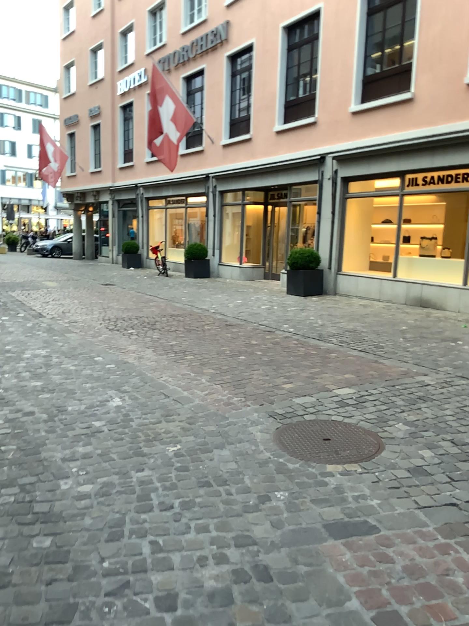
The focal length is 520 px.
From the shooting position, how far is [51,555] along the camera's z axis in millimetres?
2133

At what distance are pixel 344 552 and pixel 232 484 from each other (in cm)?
78

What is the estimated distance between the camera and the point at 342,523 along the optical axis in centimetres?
246

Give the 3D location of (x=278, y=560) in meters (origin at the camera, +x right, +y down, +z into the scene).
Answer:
(0.19, 1.06, 2.17)

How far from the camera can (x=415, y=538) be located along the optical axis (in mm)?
2340

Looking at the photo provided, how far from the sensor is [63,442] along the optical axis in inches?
129

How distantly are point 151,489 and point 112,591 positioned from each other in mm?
795

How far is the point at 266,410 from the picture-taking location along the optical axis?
13.2 feet

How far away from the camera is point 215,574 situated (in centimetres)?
206

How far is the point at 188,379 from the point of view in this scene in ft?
15.8

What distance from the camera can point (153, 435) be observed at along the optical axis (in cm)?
346

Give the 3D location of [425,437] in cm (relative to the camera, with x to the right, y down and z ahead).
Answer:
(128, 88, 347)

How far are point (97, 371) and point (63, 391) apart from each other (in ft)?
2.14

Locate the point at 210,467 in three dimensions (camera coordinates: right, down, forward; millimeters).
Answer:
(-137, 937, 3021)

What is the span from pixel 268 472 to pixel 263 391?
1.52m

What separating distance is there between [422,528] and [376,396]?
197 cm

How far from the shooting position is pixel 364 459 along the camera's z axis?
3148 millimetres
